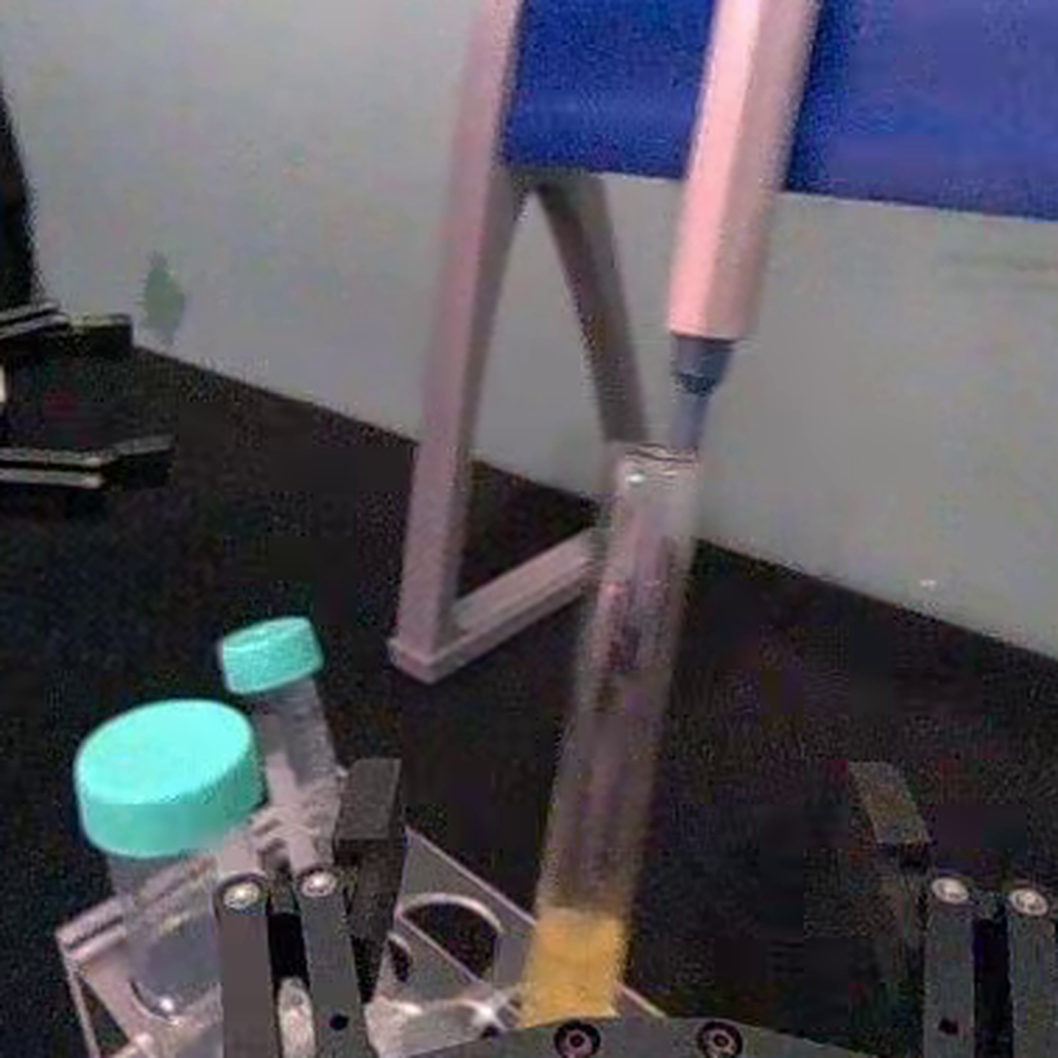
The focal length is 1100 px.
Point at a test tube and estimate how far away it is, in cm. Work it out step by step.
Pixel: (595, 824)
Edge pixels: (565, 731), (656, 746)
Size in pixels = sqrt((656 - 565)^2 + (746 - 731)^2) = 92 px
True size ≈ 1.7 cm
Distance = focal length * true size / size in pixels = 1100 * 1.7 / 92 = 20.3 cm
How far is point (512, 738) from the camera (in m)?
0.42
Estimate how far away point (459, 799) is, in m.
0.38
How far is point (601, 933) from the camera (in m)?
0.21
